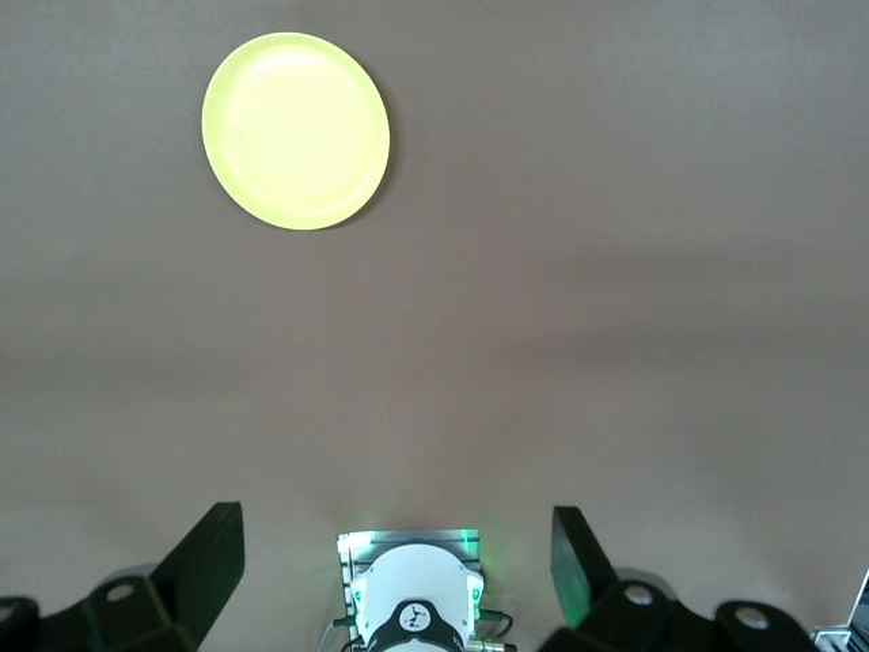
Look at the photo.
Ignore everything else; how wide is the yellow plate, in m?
0.184 meters.
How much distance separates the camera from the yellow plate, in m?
0.525 meters.
